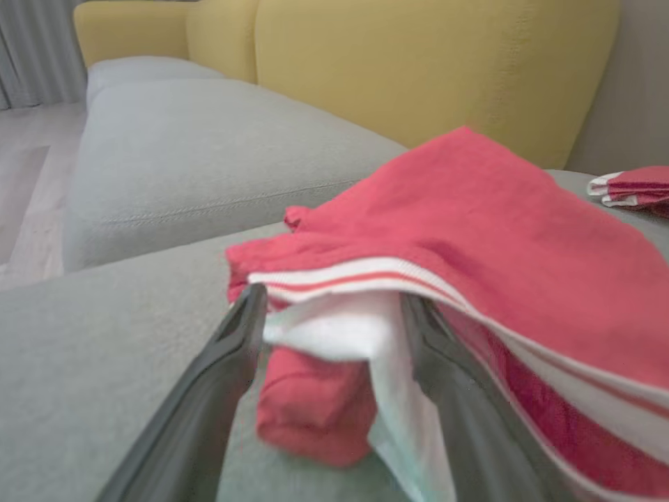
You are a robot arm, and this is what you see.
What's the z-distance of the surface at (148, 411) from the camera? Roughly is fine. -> Estimated at 13 centimetres.
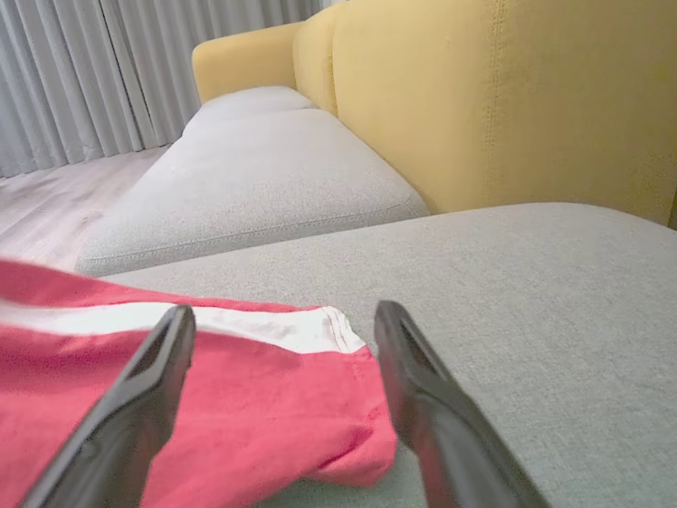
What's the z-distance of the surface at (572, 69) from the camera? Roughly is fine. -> Estimated at 59 centimetres.
